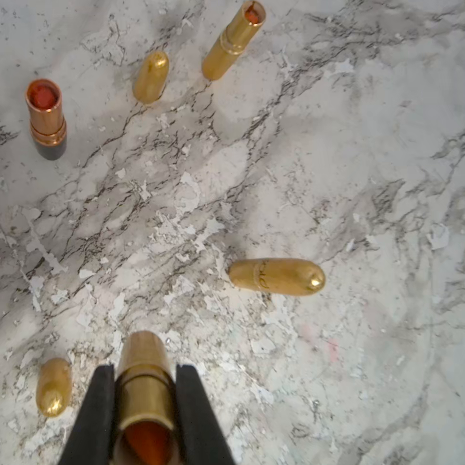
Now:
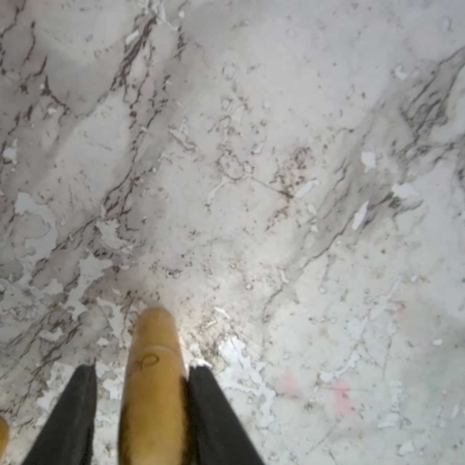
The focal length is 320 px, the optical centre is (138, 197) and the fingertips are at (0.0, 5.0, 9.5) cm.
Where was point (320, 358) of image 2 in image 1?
[323, 320]
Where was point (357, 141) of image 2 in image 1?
[351, 206]
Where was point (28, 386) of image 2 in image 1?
[161, 285]
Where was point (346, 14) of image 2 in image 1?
[351, 145]
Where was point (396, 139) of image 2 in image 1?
[369, 212]
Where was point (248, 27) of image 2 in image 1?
[308, 134]
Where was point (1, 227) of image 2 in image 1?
[171, 186]
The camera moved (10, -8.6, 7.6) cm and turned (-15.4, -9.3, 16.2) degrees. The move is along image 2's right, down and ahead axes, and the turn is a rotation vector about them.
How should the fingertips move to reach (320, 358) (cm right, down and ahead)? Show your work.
In image 1: (323, 320)
Lens distortion: small
Without the rotation = (323, 320) rotated by (15.4, 9.3, -16.2) degrees = (407, 172)
Parallax in y = 172 - 358 = -186 px
Pixels from centre = 172 - 197 = -25 px
Depth = (focal length * move down - pixels from centre * move ahead) / parallax = (320 * (-8.6) - (-25) * 7.6) / (-186) = (-2752 - (-190)) / (-186) = -2562 / (-186) = 13.8 cm
Right of the camera ≈ 7.9 cm
Down from the camera ≈ 6.5 cm
Offset = (right, down, depth) - fingertips = (7.9, 6.5, 13.8) - (0.0, 5.0, 9.5) = (7.9, 1.5, 4.3) cm
Is that point where the fingertips would close? no
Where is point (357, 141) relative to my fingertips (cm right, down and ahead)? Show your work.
In image 1: (351, 206)
Lens distortion: small
Without the rotation = (351, 206) rotated by (15.4, 9.3, -16.2) degrees = (431, 33)
Parallax in y = 33 - 141 = -108 px
Pixels from centre = 33 - 197 = -164 px
Depth = (focal length * move down - pixels from centre * move ahead) / parallax = (320 * (-8.6) - (-164) * 7.6) / (-108) = (-2752 - (-1246.4)) / (-108) = -1505.6 / (-108) = 13.9 cm
Right of the camera = (x - centre x) * depth / focal length = (357 - 138) * 13.9 / 320 = 9.5 cm
Down from the camera = (y - centre y) * depth / focal length = (141 - 197) * 13.9 / 320 = -2.4 cm
Offset = (right, down, depth) - fingertips = (9.5, -2.4, 13.9) - (0.0, 5.0, 9.5) = (9.5, -7.4, 4.4) cm
Is that point where the fingertips would close? no
